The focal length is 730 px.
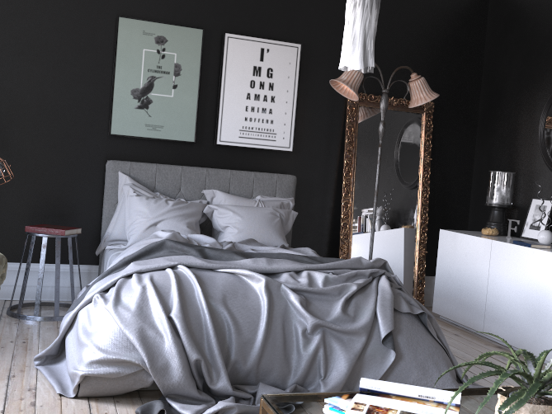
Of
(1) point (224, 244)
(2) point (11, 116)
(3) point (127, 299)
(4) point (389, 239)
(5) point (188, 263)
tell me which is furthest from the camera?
(4) point (389, 239)

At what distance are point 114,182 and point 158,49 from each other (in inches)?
50.7

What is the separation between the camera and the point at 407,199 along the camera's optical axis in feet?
24.8

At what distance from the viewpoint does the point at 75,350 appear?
14.3ft

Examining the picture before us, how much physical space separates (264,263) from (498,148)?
143 inches

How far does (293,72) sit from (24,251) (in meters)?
2.98

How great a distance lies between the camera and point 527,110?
7024 mm

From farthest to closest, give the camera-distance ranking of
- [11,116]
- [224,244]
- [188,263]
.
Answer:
[11,116], [224,244], [188,263]

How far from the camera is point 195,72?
6.90 meters

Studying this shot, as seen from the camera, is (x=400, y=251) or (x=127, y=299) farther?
(x=400, y=251)

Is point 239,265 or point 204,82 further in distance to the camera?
point 204,82

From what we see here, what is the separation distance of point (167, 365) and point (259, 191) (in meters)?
3.20

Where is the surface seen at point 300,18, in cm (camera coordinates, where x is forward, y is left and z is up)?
(720, -25, 186)

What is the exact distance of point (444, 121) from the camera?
775cm

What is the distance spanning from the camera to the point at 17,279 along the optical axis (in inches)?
243

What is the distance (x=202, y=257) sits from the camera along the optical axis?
4.87 metres

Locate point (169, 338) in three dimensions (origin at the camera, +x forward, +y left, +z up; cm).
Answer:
(408, 58, -72)

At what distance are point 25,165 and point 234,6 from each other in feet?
7.90

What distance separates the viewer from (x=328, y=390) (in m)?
4.30

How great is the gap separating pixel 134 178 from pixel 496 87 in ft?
12.6

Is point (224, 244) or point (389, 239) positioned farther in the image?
point (389, 239)

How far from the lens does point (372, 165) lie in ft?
24.4

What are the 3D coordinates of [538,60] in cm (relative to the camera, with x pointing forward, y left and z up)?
(691, -253, 142)
